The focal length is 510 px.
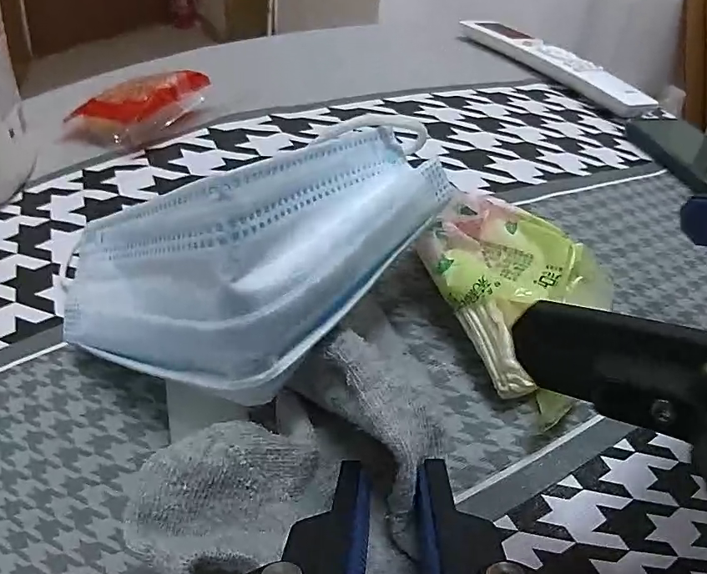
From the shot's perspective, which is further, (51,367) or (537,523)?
(51,367)

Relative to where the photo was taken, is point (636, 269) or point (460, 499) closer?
point (460, 499)

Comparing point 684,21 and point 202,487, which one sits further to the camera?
point 684,21

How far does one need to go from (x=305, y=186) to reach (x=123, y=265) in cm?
5.5

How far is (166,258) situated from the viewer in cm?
12.0

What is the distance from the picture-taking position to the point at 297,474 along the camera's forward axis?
0.113 metres

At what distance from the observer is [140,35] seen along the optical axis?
2997 millimetres

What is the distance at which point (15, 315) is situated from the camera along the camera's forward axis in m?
0.170

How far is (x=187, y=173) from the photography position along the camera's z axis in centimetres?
24.1

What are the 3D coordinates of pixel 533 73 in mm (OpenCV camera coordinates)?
(142, -177, 374)

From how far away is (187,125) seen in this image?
27.6 cm

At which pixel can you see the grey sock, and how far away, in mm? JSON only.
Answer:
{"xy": [237, 497], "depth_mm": 103}

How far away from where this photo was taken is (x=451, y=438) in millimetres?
140

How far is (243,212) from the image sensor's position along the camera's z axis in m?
0.110

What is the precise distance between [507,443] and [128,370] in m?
0.121

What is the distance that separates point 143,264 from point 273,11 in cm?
203.5

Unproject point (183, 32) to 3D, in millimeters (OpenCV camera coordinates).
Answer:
(-1133, -1691, 2970)

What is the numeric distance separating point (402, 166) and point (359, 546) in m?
0.101
